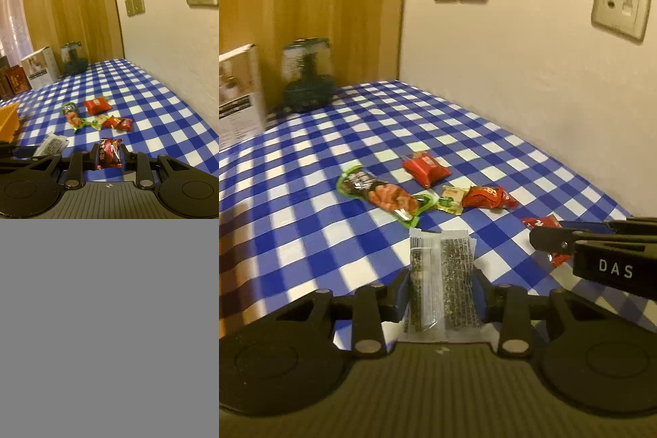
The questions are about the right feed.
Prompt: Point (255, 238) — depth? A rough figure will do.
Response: 0.23 m, roughly.

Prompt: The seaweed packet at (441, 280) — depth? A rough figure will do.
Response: 0.15 m, roughly.

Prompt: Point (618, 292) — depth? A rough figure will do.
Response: 0.21 m, roughly.

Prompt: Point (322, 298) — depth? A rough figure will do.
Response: 0.09 m, roughly.

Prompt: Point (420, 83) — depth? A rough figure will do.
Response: 0.61 m, roughly.

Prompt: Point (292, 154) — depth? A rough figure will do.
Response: 0.35 m, roughly.

